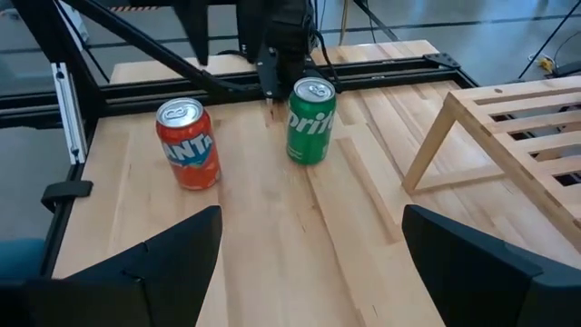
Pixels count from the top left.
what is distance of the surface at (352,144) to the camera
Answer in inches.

It's 19.7 in away.

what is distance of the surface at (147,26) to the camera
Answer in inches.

It's 99.7 in away.

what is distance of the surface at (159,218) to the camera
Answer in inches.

It's 15.5 in away.

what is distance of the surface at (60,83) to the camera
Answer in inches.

It's 17.5 in away.

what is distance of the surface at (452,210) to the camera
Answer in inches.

It's 16.5 in away.

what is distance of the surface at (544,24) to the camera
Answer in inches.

It's 118.4 in away.

